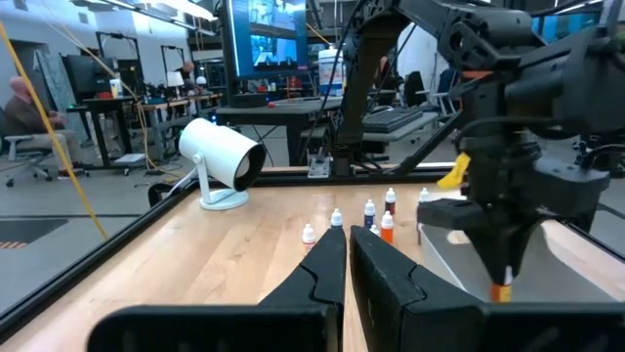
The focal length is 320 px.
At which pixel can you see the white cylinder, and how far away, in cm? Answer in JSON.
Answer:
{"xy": [223, 157], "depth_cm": 58.5}

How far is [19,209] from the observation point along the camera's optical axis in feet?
8.62

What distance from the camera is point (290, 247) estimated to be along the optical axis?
0.49 meters

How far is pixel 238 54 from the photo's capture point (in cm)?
115.2

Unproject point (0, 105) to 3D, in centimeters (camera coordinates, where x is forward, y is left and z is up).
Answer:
(321.0, 322.2, 75.7)

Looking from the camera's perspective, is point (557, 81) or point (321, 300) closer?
point (321, 300)

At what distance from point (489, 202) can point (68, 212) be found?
3119 millimetres

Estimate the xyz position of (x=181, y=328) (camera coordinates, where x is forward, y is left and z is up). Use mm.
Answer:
(36, 15, -17)

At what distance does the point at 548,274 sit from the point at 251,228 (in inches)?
16.71

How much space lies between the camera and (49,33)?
3.47 metres

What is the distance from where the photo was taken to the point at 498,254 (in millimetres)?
290

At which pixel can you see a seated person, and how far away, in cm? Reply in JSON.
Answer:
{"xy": [21, 109], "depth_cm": 315.6}

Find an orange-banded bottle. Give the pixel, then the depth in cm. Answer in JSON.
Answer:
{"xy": [500, 289], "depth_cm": 29.9}

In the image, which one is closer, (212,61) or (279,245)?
(279,245)

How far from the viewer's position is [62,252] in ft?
6.38

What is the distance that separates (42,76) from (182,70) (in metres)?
1.44

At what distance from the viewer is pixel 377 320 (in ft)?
0.25

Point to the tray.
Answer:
[439,248]

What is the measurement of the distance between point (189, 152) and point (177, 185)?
133 mm

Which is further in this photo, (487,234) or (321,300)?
(487,234)

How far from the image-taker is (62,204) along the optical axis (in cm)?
270.0
